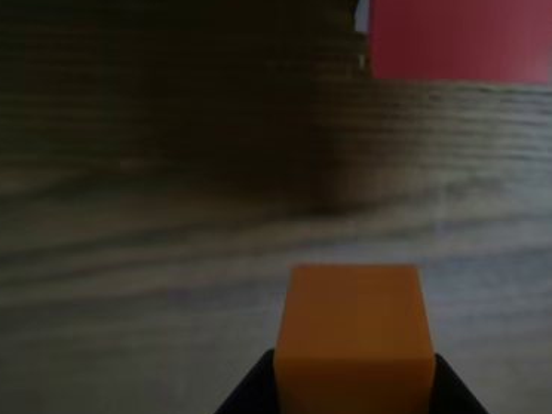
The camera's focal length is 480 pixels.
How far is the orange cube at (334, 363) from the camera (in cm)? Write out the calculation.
Actual size ≈ 2.6 cm
Edge pixels: (275, 363), (434, 363)
Size in pixels = 434 - 275 = 159 px
Distance = focal length * actual size / size in pixels = 480 * 2.6 / 159 = 7.8 cm
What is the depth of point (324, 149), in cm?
13.3
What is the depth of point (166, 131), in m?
0.131
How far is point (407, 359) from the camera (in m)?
0.078
